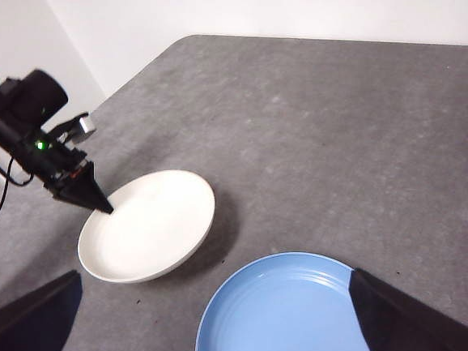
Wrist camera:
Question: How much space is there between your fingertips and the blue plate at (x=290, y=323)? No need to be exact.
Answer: It measures 0.30 meters.

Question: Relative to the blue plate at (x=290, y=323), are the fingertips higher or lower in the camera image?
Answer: In the camera image, the fingertips appear higher than the blue plate at (x=290, y=323).

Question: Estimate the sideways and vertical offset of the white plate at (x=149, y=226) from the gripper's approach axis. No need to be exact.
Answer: Shift 0.10 meters to the left and 0.16 meters down.

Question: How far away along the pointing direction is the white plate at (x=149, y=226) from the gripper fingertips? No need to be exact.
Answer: That'd be 0.37 meters.

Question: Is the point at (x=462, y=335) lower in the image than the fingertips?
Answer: Yes.

